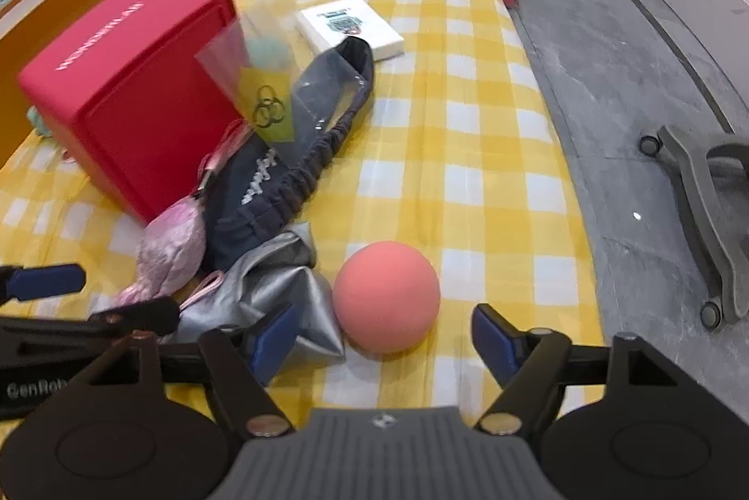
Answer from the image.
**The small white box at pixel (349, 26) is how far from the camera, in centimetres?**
About 33.0 cm from the camera.

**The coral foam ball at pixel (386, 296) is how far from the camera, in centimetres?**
About 17.3 cm from the camera.

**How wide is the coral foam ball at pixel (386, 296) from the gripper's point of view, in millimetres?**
About 50 mm across.

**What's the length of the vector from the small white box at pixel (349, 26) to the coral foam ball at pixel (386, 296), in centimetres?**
26.2 cm or so.

